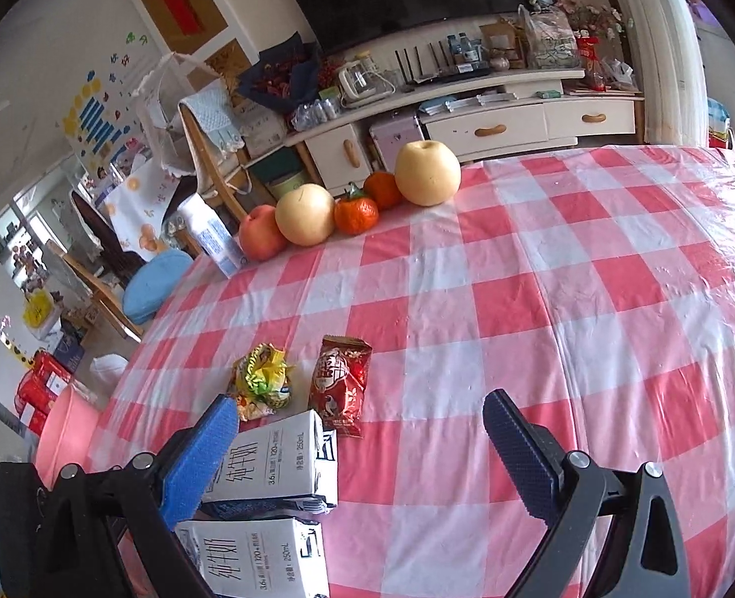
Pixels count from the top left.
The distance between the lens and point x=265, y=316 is 13 inches.
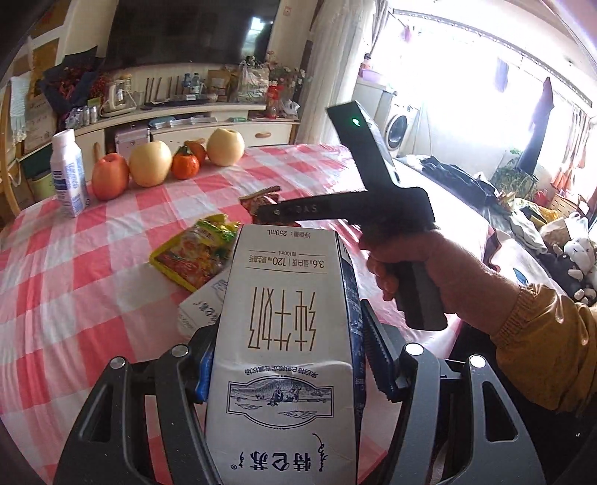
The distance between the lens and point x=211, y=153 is 16 inches.
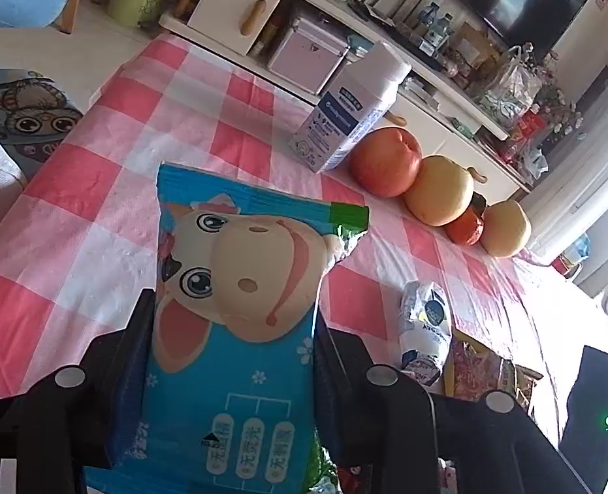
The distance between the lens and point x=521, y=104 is 59 inches.
